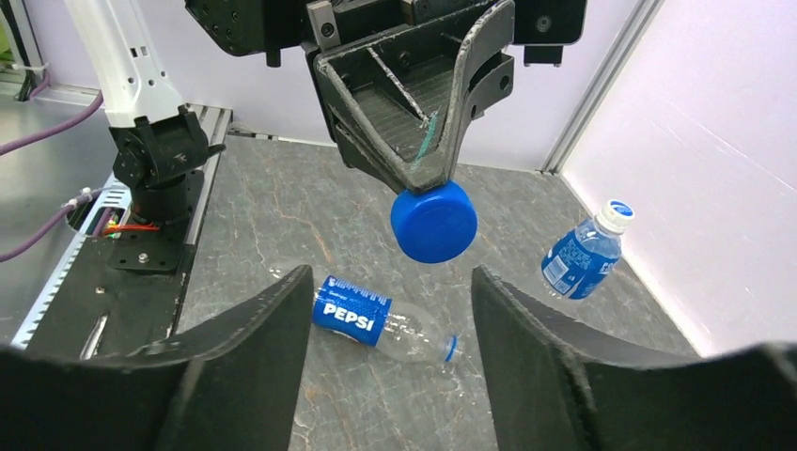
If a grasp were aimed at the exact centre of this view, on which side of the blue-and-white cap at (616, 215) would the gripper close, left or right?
left
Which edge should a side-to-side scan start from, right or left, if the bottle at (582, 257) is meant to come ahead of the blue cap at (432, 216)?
right
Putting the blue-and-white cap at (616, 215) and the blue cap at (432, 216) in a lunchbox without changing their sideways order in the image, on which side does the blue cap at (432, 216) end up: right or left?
left
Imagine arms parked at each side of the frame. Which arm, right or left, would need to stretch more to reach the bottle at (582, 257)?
left
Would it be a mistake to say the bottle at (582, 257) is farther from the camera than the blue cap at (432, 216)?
no
